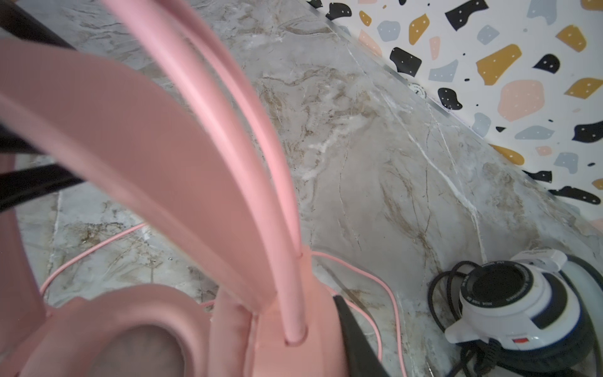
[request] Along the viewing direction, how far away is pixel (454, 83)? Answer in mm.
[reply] 355
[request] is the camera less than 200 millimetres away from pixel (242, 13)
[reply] no
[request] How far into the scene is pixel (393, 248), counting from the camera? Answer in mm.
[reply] 278
